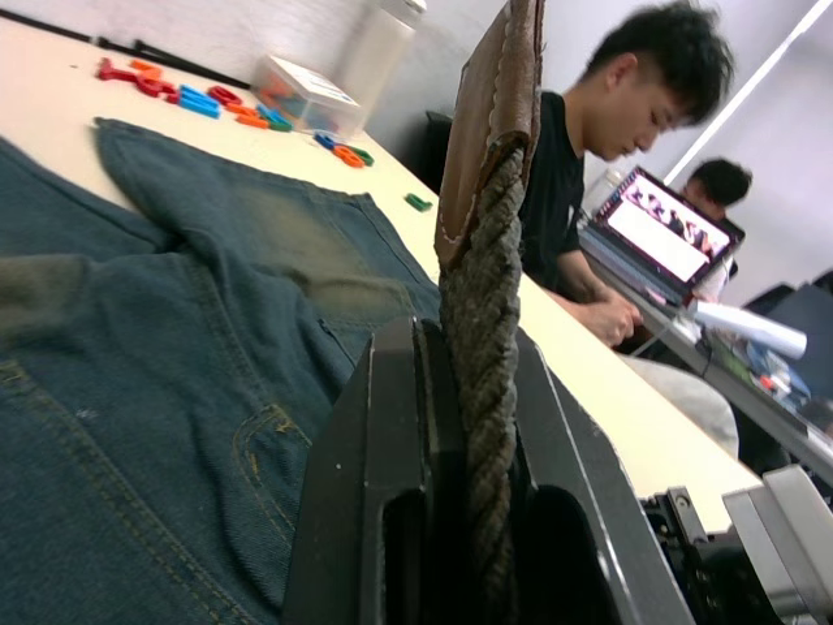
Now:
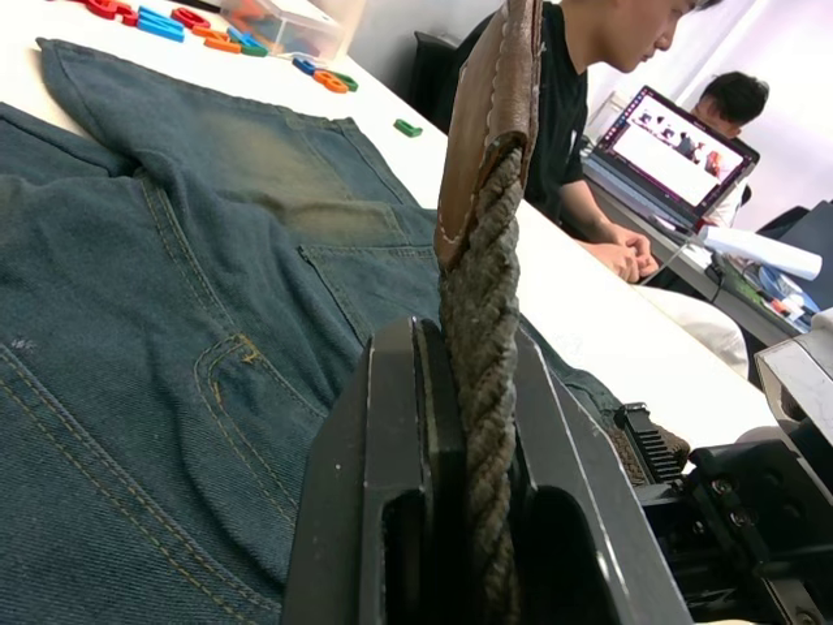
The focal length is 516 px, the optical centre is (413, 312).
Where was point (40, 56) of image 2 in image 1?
[98, 135]
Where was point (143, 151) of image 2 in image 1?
[190, 230]
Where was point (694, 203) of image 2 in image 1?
[684, 279]
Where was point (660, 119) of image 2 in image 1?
[651, 196]
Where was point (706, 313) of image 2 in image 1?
[695, 387]
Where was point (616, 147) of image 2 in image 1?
[610, 221]
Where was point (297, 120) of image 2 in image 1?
[319, 194]
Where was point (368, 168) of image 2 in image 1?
[384, 242]
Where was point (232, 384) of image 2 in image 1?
[267, 455]
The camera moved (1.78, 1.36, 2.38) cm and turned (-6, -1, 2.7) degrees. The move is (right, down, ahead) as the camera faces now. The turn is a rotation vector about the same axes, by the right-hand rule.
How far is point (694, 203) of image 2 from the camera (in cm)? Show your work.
Same point in image 1: (684, 279)
Lens distortion: small
Corrected for the turn = (684, 279) rotated by (6, 1, -2.7) degrees = (696, 210)
Shift in y = 210 - 203 = 7 px, too small to triangulate
Estimated depth ≈ 137.1 cm
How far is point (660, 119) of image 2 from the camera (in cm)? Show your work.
Same point in image 1: (651, 196)
Lens distortion: small
Corrected for the turn = (651, 196) rotated by (6, 1, -2.7) degrees = (662, 125)
Shift in y = 125 - 119 = 6 px, too small to triangulate
Estimated depth ≈ 136.3 cm
